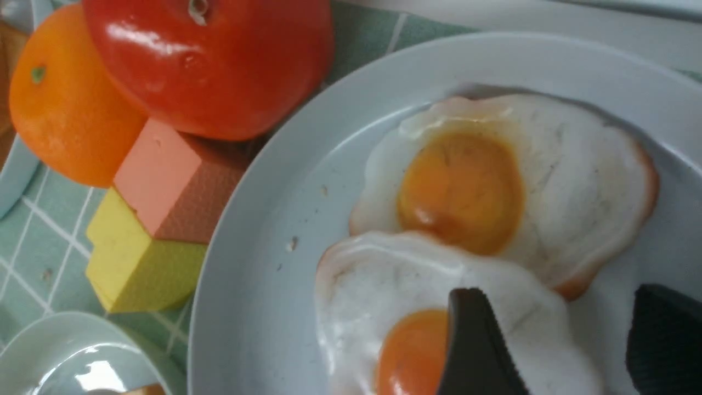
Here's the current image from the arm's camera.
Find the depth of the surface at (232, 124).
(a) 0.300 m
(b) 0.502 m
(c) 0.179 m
(c) 0.179 m
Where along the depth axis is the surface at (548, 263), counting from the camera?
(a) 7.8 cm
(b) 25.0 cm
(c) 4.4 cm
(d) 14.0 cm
(d) 14.0 cm
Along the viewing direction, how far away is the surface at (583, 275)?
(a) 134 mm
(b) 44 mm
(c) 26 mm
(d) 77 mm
(a) 134 mm
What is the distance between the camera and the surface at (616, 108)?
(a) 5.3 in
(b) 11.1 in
(a) 5.3 in
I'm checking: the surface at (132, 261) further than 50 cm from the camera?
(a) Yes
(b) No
(b) No
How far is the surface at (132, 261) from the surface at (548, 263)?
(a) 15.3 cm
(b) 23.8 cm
(a) 15.3 cm
